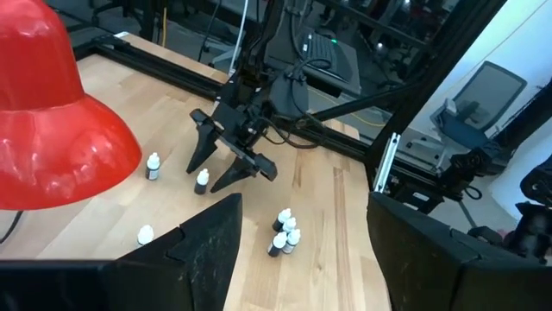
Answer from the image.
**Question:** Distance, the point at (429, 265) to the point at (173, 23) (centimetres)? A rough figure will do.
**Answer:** A string stretched from the point at (429, 265) to the point at (173, 23) would measure 363 centimetres.

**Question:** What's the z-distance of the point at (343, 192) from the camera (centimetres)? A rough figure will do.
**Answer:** The camera is separated from the point at (343, 192) by 61 centimetres.

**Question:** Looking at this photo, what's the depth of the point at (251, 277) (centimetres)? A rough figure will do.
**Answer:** From the viewpoint of this photo, the point at (251, 277) is 38 centimetres away.

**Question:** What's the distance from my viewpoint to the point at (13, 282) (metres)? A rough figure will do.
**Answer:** Along the camera's viewing axis, the point at (13, 282) is 0.04 metres out.

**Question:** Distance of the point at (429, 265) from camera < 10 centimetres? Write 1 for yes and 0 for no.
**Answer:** 1

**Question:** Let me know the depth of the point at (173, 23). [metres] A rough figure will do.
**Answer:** The depth of the point at (173, 23) is 3.12 metres.

